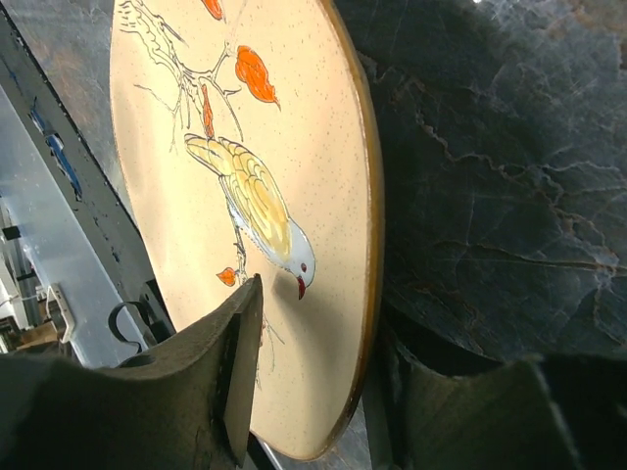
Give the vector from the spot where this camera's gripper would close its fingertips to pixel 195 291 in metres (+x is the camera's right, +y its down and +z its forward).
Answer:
(-0.062, 0.010, 0.060)

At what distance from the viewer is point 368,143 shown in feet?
0.298

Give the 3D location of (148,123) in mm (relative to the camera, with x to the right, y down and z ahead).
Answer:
(-81, -56, 189)

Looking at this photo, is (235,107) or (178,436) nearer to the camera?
(178,436)

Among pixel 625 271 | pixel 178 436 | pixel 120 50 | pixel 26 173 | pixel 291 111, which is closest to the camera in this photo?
pixel 178 436

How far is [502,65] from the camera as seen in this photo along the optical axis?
0.308ft

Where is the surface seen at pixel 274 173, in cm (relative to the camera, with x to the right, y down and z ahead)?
(-1.2, -2.1, 12.7)

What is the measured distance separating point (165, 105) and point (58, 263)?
518 millimetres

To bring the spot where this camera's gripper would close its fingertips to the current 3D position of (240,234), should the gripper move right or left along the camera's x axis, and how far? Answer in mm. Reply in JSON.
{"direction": "left", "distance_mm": 28}

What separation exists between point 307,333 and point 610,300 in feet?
0.281

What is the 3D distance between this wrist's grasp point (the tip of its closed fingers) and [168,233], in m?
0.102

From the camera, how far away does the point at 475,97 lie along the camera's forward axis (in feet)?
0.330

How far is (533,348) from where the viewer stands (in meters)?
0.111

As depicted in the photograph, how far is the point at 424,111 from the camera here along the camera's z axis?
112 millimetres

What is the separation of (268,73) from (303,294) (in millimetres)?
70

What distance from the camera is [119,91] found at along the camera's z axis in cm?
19.1

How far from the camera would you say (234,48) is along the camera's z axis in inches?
4.92

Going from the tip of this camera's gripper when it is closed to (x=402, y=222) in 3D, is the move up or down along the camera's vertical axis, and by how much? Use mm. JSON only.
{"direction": "up", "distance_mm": 25}

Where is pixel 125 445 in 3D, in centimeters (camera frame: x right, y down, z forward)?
(-2.4, 2.7, 4.8)

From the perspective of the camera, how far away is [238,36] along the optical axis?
12.1 centimetres

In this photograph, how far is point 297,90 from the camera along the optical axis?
0.107 metres

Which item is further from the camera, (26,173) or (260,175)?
(26,173)

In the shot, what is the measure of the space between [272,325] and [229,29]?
107 mm

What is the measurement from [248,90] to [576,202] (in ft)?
0.327

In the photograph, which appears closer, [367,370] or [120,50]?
[367,370]

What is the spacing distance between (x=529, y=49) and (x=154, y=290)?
28.9cm

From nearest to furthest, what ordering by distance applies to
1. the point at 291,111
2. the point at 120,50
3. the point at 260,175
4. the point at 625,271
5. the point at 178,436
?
1. the point at 178,436
2. the point at 625,271
3. the point at 291,111
4. the point at 260,175
5. the point at 120,50
